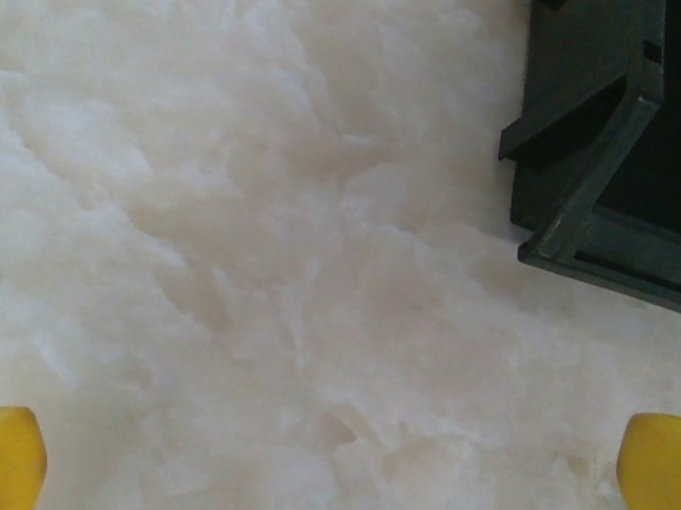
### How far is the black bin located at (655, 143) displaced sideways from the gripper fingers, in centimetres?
16 centimetres to the right, more or less.

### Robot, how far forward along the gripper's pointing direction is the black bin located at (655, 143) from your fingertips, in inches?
8 inches more.

